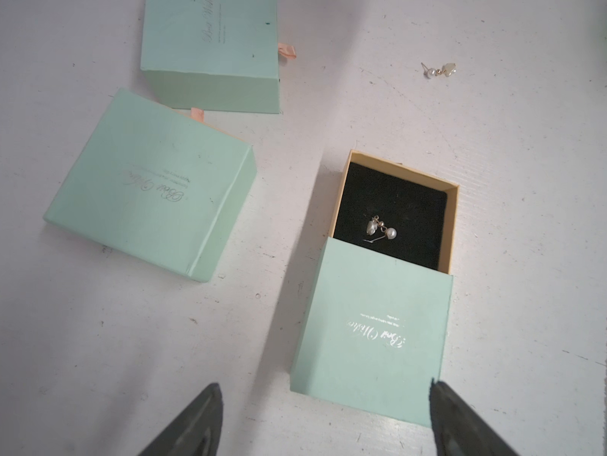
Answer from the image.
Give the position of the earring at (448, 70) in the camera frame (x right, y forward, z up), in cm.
[14.0, 24.4, 14.7]

